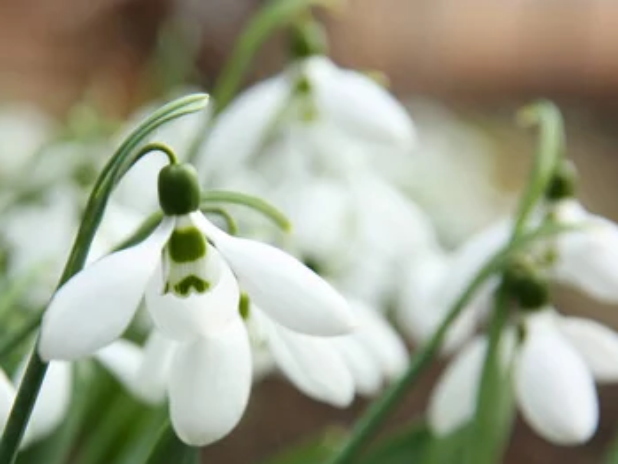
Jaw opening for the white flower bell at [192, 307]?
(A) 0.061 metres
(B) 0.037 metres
B
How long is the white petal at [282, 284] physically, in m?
0.023 metres
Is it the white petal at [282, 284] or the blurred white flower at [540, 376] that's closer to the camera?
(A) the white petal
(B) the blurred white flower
A
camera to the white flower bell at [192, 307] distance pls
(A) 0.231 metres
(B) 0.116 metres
A
